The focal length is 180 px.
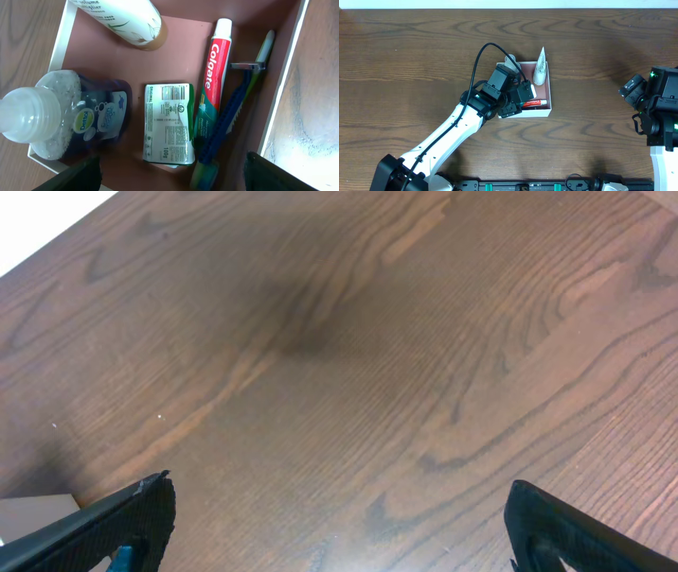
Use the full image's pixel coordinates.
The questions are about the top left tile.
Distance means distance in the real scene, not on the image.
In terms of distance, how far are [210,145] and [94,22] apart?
18.2 centimetres

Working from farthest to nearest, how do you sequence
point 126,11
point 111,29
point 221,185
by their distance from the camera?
point 221,185, point 111,29, point 126,11

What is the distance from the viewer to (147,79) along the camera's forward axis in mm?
240

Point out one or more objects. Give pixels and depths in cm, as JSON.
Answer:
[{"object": "green soap pack", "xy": [168, 122], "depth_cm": 19.8}, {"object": "pink-brown floor", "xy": [175, 57], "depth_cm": 23.1}, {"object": "purple pump bottle", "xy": [90, 117], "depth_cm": 17.0}, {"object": "blue toothbrush", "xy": [223, 122], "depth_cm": 18.9}, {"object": "white tube", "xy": [119, 15], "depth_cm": 14.8}, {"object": "Colgate tube", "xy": [213, 74], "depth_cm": 19.6}]

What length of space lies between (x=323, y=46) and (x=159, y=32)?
170 mm

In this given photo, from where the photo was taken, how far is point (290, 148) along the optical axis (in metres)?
0.188

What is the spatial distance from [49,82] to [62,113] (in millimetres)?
27

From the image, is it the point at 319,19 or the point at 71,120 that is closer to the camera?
the point at 71,120

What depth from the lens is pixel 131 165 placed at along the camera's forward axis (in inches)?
8.55

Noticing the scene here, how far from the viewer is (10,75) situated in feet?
1.053

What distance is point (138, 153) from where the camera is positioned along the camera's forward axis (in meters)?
0.236

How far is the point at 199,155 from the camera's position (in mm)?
199

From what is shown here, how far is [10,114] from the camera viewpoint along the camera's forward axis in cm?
12.0

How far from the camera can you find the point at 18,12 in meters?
0.324

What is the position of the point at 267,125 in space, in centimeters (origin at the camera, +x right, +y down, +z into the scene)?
(6.1, 1.9, 11.5)

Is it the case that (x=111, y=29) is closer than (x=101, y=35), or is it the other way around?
(x=111, y=29)

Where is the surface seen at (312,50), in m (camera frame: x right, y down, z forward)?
(0.147, -0.046, 0.188)

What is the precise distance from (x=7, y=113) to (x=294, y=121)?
0.807 ft
